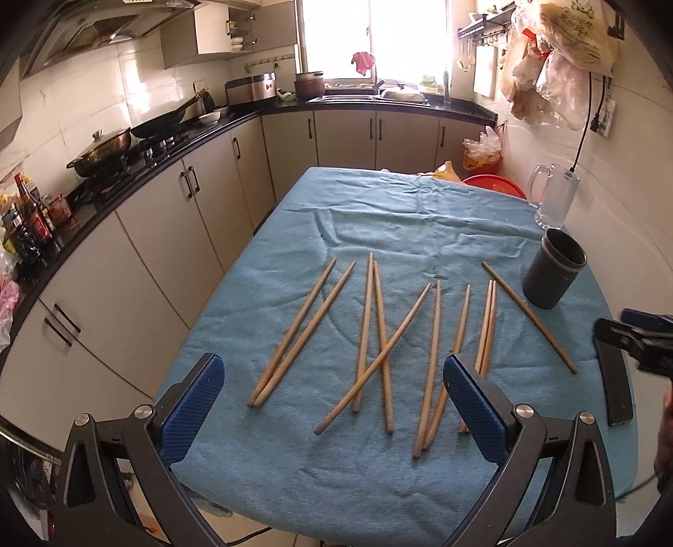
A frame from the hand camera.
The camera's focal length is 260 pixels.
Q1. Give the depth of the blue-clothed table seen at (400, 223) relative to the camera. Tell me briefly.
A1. From where the picture was taken, the blue-clothed table seen at (400, 223) is about 17.9in away.

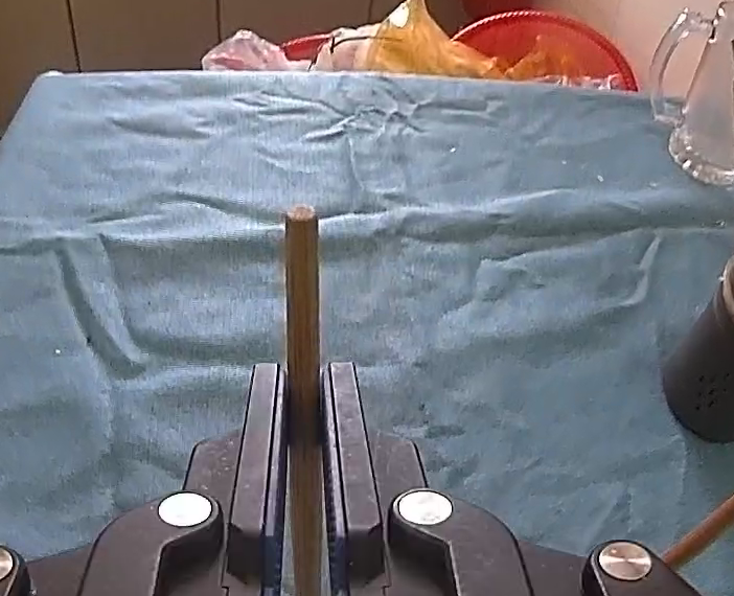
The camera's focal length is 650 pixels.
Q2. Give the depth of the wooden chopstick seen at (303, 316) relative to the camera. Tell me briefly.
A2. From where the picture was taken, the wooden chopstick seen at (303, 316) is about 5.0in away.

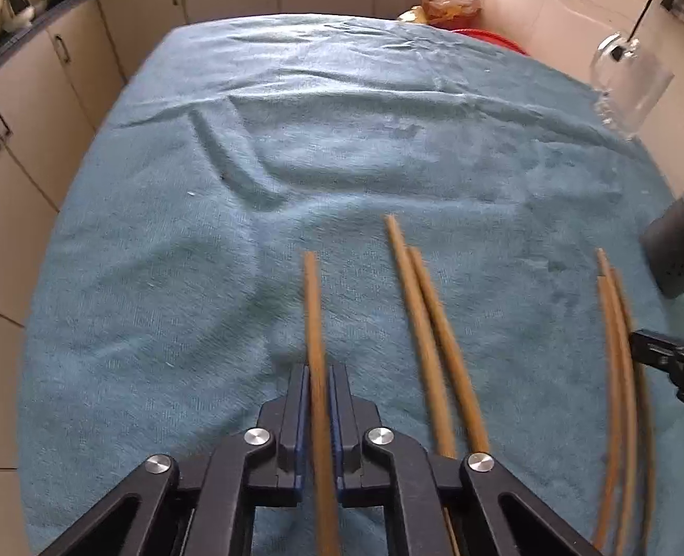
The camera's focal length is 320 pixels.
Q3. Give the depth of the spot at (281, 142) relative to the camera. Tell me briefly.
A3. From where the picture was taken, the spot at (281, 142) is about 7.2in away.

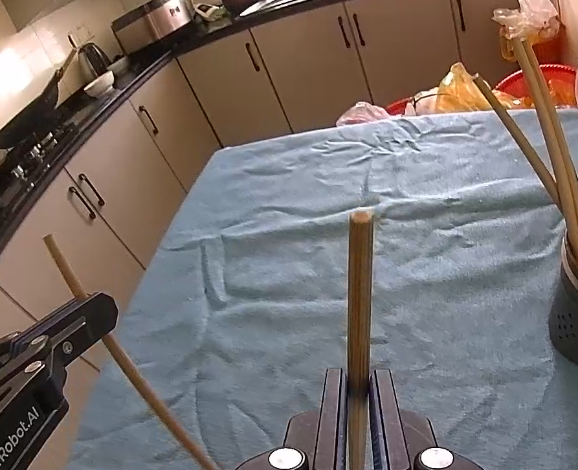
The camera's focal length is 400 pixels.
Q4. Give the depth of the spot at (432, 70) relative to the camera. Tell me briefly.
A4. From where the picture was taken, the spot at (432, 70) is about 52.2in away.

